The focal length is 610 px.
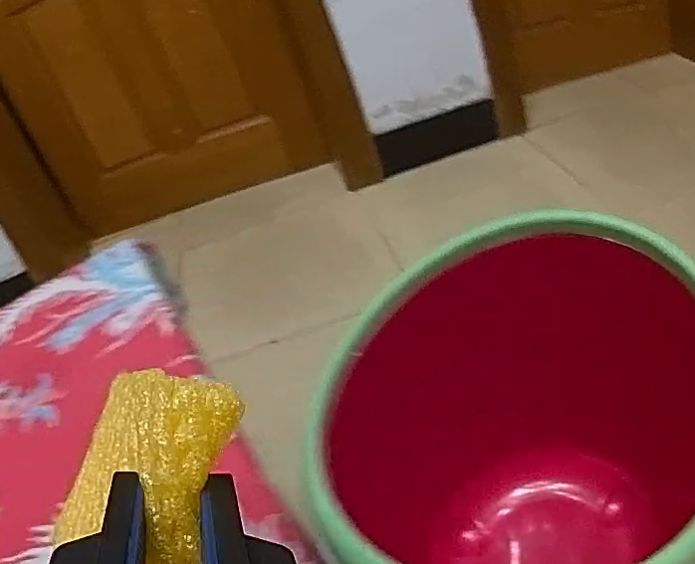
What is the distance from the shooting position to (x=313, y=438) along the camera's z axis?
31.4 centimetres

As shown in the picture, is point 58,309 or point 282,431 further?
point 282,431

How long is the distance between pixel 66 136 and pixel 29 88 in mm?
183

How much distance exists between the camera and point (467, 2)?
4.641ft

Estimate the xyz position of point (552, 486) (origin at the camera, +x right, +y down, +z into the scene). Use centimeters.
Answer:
(18.1, 16.4, 48.3)

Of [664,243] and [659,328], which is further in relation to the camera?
[659,328]

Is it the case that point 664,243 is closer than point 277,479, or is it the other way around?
point 664,243

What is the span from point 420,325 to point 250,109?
1393 millimetres

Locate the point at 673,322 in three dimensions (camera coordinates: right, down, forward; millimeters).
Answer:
(197, 19, 329)

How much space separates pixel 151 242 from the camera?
169.3 centimetres

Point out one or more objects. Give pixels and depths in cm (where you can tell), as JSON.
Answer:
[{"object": "yellow foam net", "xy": [162, 477]}, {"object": "bin", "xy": [541, 448], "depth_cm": 48.1}]

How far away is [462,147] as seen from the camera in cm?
162.0

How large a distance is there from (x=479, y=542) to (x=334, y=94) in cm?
119.4

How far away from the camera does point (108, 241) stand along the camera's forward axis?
178.5 cm

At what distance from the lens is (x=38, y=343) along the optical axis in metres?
0.40

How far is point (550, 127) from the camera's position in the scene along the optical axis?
1.62m

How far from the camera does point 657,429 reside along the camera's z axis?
0.40 metres
